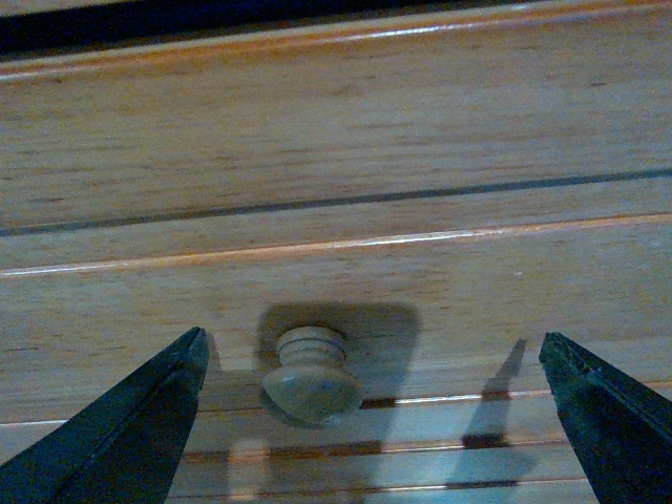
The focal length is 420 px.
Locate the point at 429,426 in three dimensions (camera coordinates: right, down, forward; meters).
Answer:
(0.033, 0.058, 0.144)

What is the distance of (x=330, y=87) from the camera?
65 mm

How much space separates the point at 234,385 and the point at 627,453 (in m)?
0.093

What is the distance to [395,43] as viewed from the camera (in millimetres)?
61

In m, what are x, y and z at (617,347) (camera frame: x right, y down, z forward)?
(0.077, 0.024, 0.113)

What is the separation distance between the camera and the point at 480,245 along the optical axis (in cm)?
8.8

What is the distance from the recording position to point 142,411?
0.074 metres

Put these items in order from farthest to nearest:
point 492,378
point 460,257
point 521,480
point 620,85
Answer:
point 521,480 > point 492,378 > point 460,257 > point 620,85

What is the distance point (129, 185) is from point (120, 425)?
0.041m

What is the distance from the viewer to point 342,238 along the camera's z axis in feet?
0.281

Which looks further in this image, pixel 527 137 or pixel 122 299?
pixel 122 299

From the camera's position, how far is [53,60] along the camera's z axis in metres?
0.062

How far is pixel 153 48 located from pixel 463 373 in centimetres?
10.8

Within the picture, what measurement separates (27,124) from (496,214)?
0.276 feet

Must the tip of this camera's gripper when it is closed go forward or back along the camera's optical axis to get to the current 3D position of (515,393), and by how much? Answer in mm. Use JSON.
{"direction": "forward", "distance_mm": 28}

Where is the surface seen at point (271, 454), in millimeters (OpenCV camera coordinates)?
(-24, 74, 156)

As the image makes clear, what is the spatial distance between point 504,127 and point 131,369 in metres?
0.108

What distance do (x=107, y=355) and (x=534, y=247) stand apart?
0.108 metres

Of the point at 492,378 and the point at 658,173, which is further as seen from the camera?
the point at 492,378

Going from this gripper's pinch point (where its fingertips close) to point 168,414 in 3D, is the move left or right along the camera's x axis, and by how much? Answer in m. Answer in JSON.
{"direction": "left", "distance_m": 0.042}

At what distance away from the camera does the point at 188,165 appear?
0.239 ft

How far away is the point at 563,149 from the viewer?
0.239ft

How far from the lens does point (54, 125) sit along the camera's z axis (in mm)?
67

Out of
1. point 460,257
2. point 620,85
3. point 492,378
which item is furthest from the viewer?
point 492,378

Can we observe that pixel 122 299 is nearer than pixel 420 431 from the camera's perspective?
Yes

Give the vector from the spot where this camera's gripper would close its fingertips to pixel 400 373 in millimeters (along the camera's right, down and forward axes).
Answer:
(10, 11, 17)

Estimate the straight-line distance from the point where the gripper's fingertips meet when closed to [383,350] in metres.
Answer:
0.010
